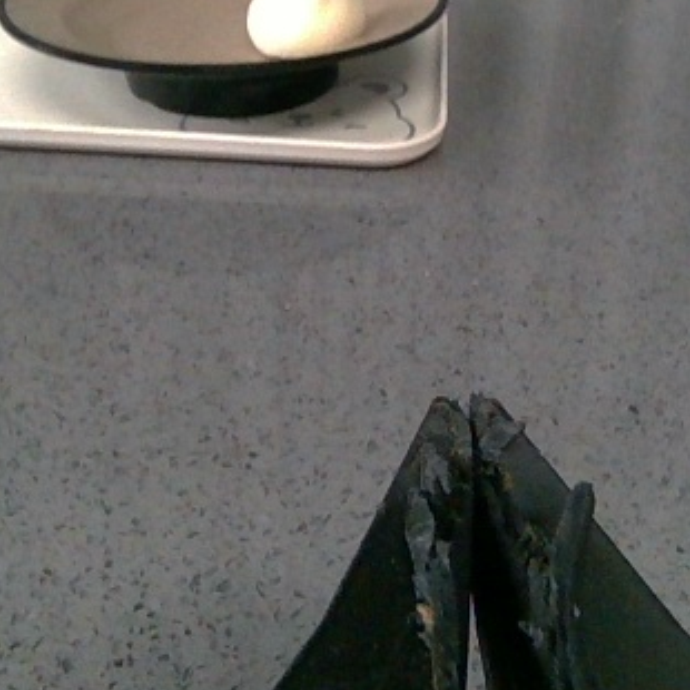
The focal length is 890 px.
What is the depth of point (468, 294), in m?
0.320
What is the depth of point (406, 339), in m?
0.297
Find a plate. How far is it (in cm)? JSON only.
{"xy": [152, 10], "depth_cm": 49.8}
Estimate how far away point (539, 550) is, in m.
0.073
